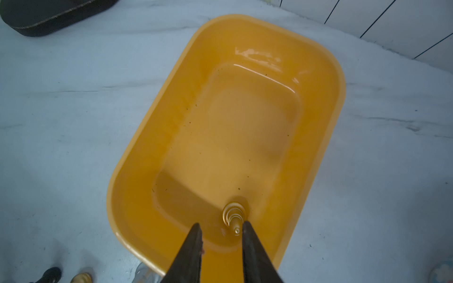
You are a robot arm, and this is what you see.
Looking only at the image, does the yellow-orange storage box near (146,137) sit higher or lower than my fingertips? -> Higher.
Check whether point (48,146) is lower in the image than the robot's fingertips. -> No.
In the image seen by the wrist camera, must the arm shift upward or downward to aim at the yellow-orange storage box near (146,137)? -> Up.
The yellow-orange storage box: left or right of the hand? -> Left.
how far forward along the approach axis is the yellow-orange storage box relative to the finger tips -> 8.9 centimeters.
